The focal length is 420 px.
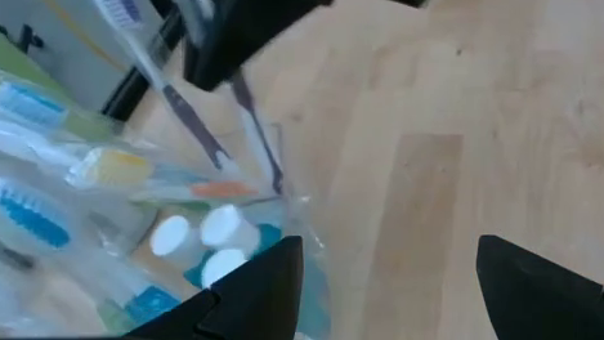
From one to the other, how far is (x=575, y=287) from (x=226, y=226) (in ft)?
0.518

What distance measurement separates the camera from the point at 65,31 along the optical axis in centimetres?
280.4

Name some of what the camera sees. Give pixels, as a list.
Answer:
- wrapped toothbrush (193, 115)

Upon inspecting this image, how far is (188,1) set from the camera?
0.703 feet

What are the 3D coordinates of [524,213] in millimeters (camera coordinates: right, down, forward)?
(141, 27, 250)

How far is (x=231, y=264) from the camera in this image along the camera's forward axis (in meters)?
0.191

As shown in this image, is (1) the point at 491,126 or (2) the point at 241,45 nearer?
(2) the point at 241,45

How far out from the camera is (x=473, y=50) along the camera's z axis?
346mm

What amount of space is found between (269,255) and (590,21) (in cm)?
36.0

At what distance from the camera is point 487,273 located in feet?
0.313

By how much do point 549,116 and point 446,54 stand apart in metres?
0.108

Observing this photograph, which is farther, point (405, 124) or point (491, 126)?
point (405, 124)

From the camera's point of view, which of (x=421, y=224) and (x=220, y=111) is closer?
(x=421, y=224)

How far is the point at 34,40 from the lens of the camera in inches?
108.93

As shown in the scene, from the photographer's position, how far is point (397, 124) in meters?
0.329

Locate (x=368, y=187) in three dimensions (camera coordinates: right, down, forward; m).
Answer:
(0.050, 0.013, 0.305)

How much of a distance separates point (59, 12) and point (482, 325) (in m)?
3.472

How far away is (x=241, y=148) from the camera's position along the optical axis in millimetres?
377
